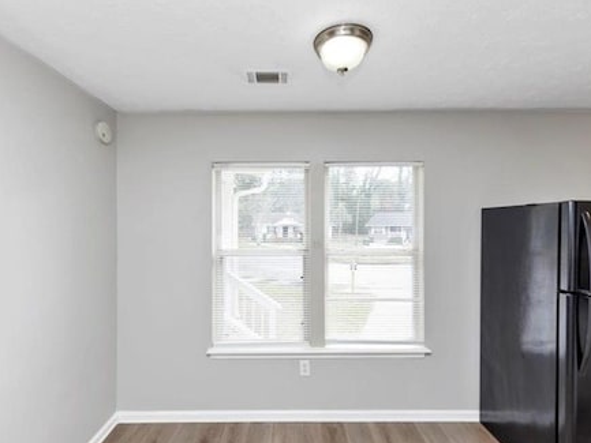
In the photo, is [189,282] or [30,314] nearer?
[30,314]

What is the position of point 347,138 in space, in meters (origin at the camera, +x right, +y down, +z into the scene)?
(0.40, -0.64, 3.21)

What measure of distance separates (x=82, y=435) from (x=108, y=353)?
57cm

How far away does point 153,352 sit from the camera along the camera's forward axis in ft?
10.3

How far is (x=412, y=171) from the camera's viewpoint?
3.26 meters

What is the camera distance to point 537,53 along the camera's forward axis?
216cm

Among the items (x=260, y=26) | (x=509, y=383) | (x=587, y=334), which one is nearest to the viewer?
(x=260, y=26)

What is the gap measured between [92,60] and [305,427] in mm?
2813

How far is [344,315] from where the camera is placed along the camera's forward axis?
3.24m

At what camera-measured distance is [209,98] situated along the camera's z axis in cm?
282

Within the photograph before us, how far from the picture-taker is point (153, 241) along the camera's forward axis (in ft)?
10.3

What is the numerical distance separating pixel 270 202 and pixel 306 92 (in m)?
0.91

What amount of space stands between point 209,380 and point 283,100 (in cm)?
219

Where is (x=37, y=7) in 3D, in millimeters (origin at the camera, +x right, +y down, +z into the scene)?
(-1045, -865, 1656)

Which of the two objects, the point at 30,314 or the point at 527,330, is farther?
the point at 527,330

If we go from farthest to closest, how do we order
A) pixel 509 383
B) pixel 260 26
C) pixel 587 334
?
pixel 509 383
pixel 587 334
pixel 260 26

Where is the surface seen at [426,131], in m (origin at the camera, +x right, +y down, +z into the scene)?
(1.00, -0.69, 3.22)

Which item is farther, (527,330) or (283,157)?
(283,157)

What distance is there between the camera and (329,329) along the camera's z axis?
10.6 feet

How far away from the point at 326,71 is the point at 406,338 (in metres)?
2.10

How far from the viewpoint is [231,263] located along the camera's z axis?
322cm

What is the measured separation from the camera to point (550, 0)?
1664mm

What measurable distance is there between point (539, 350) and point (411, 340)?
3.16ft
